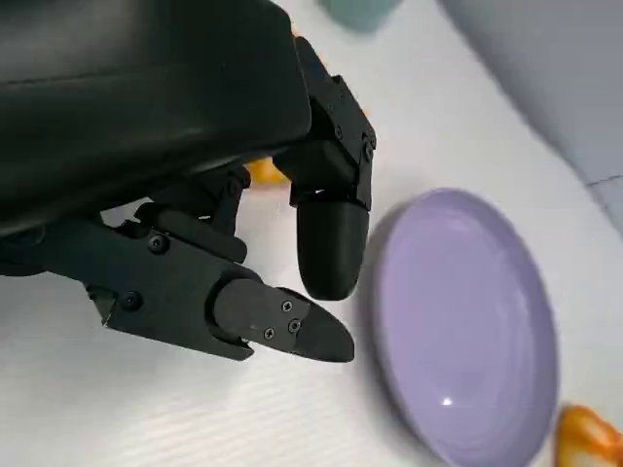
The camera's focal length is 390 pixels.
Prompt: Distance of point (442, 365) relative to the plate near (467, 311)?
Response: 52 millimeters

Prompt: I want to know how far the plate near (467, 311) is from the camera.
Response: 300 millimeters

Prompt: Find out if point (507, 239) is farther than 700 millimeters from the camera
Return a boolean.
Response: false

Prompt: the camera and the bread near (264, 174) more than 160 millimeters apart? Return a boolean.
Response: true

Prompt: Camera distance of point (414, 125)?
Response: 327 millimeters

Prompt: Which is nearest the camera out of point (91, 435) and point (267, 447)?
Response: point (91, 435)

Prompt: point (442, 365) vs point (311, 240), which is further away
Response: point (442, 365)

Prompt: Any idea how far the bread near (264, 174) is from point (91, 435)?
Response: 145 millimeters

